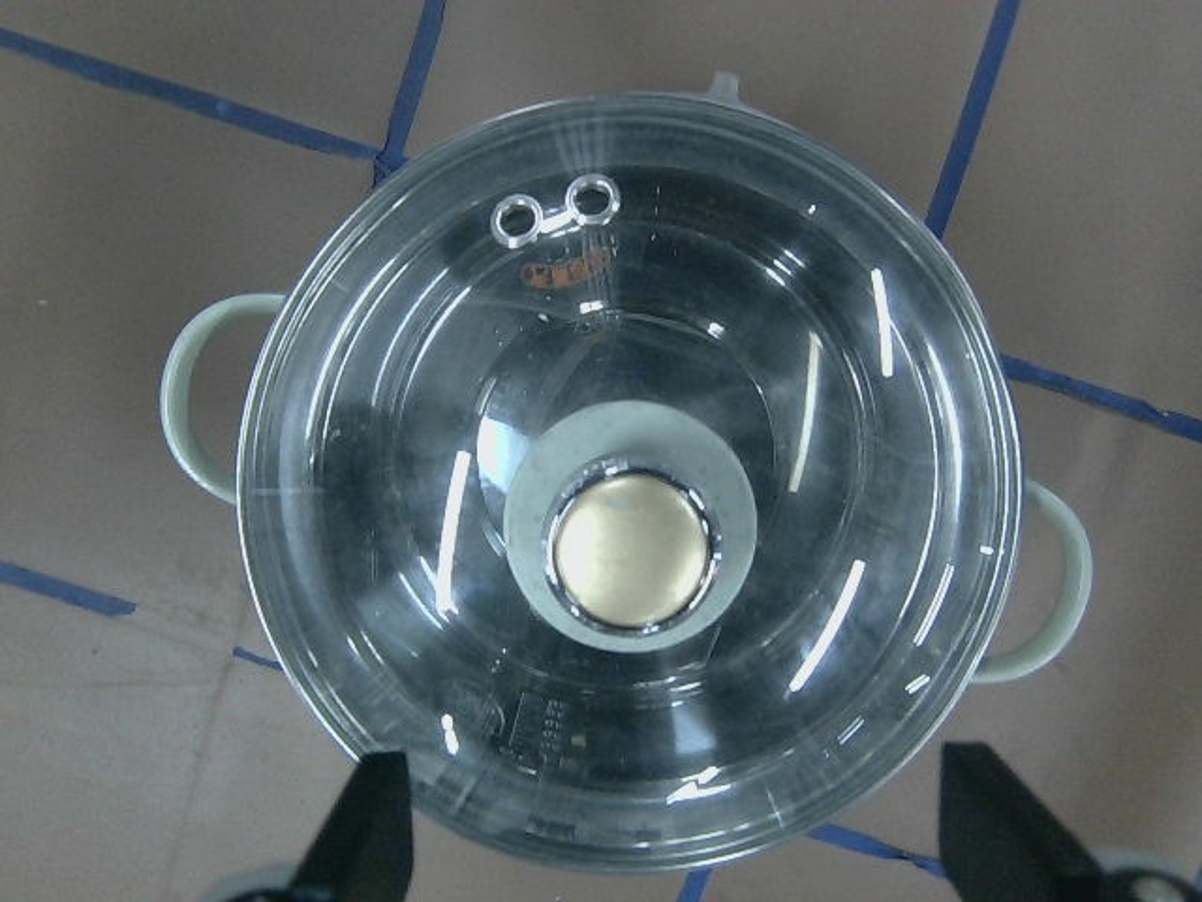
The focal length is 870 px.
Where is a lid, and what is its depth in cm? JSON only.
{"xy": [628, 461], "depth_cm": 21.1}
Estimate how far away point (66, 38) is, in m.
0.389
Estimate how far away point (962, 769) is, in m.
0.133
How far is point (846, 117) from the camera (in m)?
0.388
